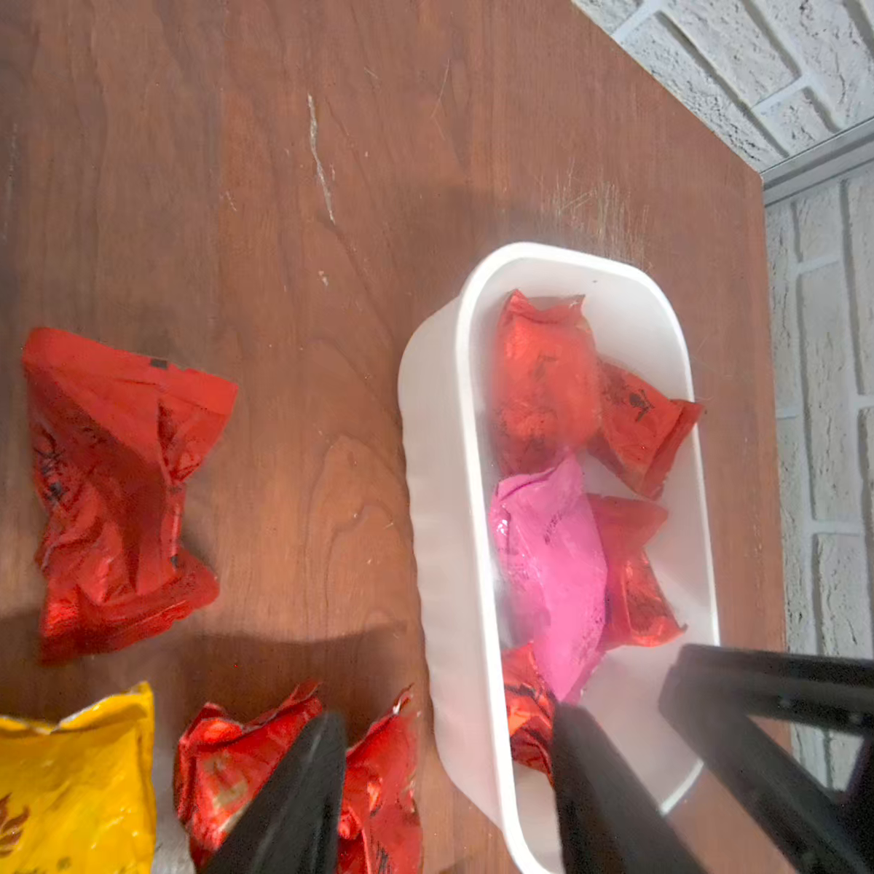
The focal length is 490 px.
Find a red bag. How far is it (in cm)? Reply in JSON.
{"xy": [125, 416], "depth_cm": 13.9}
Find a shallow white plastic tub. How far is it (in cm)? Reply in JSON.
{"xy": [451, 471], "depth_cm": 19.4}
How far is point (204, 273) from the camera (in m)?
0.19
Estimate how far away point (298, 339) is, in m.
0.21
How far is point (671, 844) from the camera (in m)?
0.06
